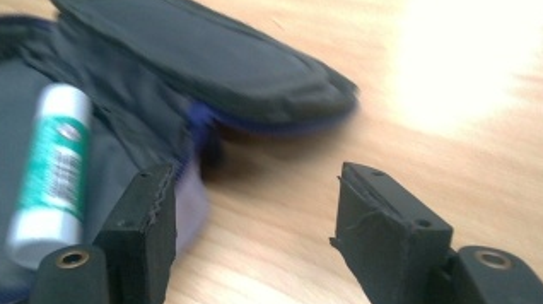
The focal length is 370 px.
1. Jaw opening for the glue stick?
25 millimetres
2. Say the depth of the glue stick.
143 millimetres
